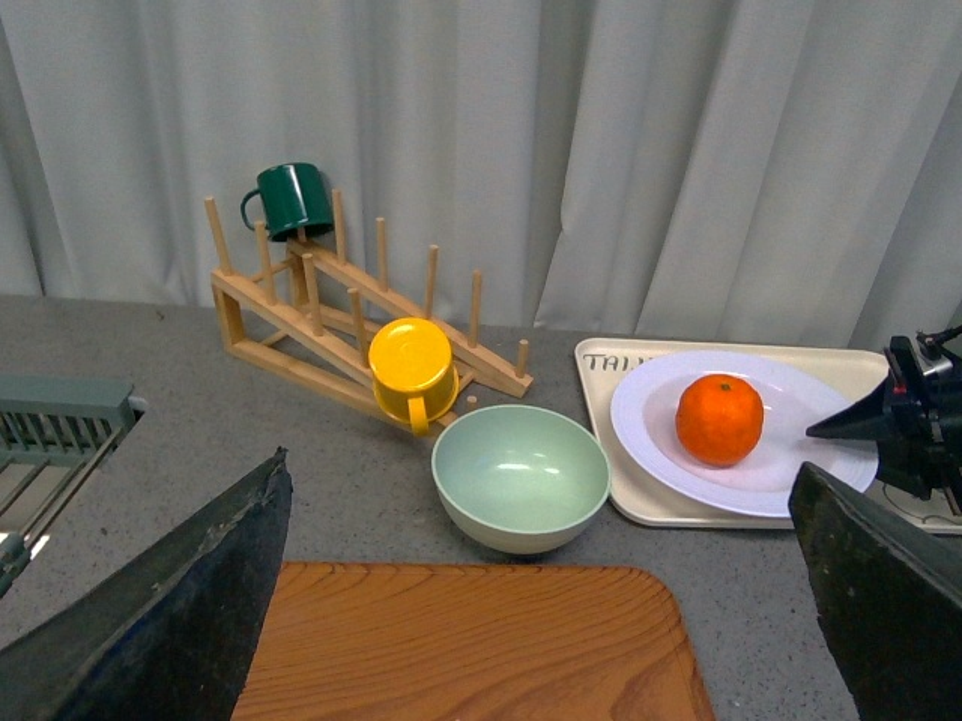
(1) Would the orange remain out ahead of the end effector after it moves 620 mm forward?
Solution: No
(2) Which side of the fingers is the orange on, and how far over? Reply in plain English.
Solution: 191 mm to the right or so.
